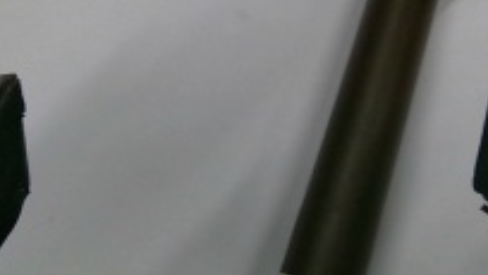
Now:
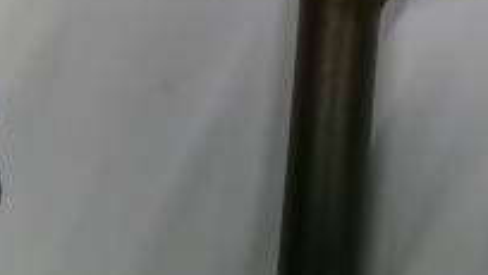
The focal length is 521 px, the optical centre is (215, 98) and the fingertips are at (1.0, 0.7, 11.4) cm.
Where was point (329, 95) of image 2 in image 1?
[389, 43]
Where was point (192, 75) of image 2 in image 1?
[267, 10]
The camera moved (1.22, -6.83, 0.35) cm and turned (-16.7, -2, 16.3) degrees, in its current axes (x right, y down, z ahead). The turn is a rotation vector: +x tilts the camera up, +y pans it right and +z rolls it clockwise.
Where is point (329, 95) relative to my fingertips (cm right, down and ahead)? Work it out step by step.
Same point in image 1: (389, 43)
Lens distortion: small
Corrected for the turn = (389, 43) rotated by (16.7, 2, -16.3) degrees = (379, -177)
Disparity in y = -177 - 95 = -272 px
Pixels from centre = -177 - 98 = -275 px
Depth = (focal length * move down - pixels from centre * move ahead) / disparity = (521 * (-6.83) - (-275) * 0.35) / (-272) = (-3558.43 - (-96.25)) / (-272) = -3462.18 / (-272) = 12.7 cm
Right of the camera = (x - centre x) * depth / focal length = (329 - 215) * 12.7 / 521 = 2.8 cm
Down from the camera = (y - centre y) * depth / focal length = (95 - 98) * 12.7 / 521 = -0.1 cm
Offset = (right, down, depth) - fingertips = (2.8, -0.1, 12.7) - (1.0, 0.7, 11.4) = (1.8, -0.8, 1.3) cm
Would the fingertips close on that exact spot? no
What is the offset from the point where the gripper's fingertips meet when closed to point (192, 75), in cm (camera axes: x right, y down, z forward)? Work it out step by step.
Same point in image 1: (267, 10)
Lens distortion: small
Corrected for the turn = (267, 10) rotated by (16.7, 2, -16.3) degrees = (239, -173)
Disparity in y = -173 - 75 = -248 px
Pixels from centre = -173 - 98 = -271 px
Depth = (focal length * move down - pixels from centre * move ahead) / disparity = (521 * (-6.83) - (-271) * 0.35) / (-248) = (-3558.43 - (-94.85)) / (-248) = -3463.58 / (-248) = 14.0 cm
Right of the camera = (x - centre x) * depth / focal length = (192 - 215) * 14.0 / 521 = -0.6 cm
Down from the camera = (y - centre y) * depth / focal length = (75 - 98) * 14.0 / 521 = -0.6 cm
Offset = (right, down, depth) - fingertips = (-0.6, -0.6, 14.0) - (1.0, 0.7, 11.4) = (-1.6, -1.3, 2.6) cm
Would the fingertips close on that exact spot? no
